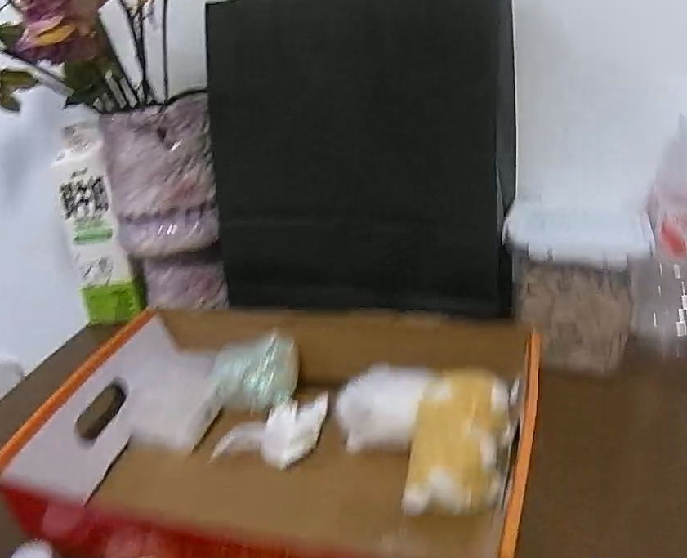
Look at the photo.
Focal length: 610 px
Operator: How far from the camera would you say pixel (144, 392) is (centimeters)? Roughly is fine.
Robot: approximately 46 centimeters
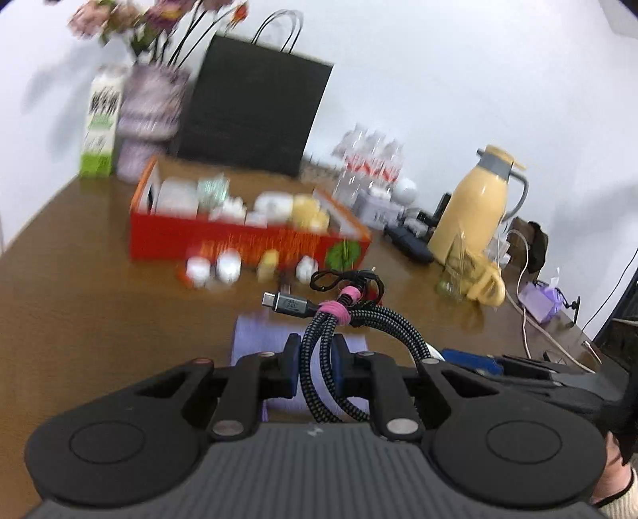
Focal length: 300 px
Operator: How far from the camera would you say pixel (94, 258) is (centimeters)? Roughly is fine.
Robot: approximately 29 centimeters
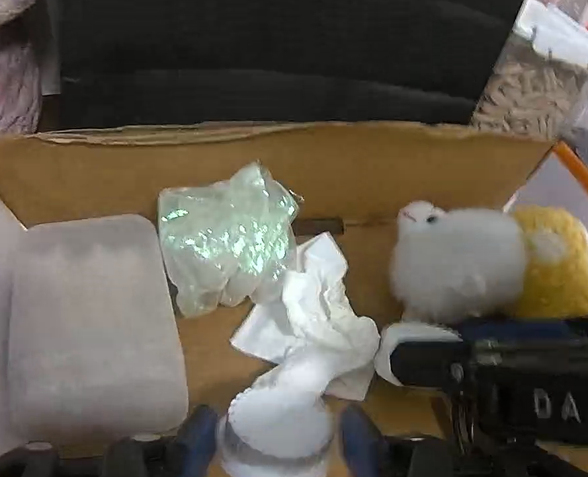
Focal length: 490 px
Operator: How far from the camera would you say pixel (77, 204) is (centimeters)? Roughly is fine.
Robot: approximately 21 centimeters
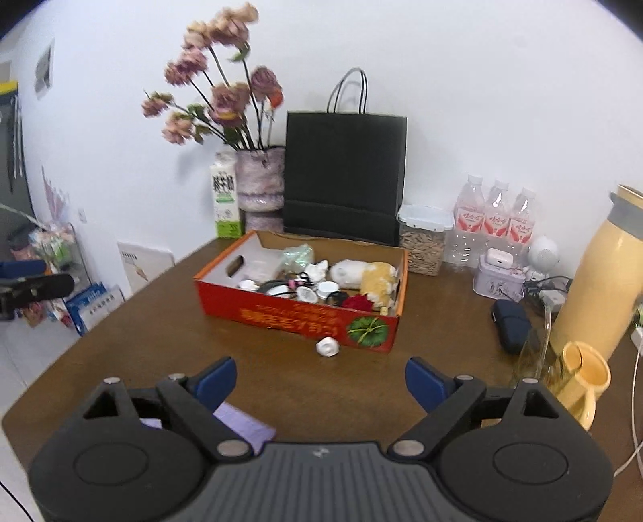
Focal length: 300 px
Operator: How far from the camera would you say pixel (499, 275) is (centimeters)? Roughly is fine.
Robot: approximately 52 centimeters
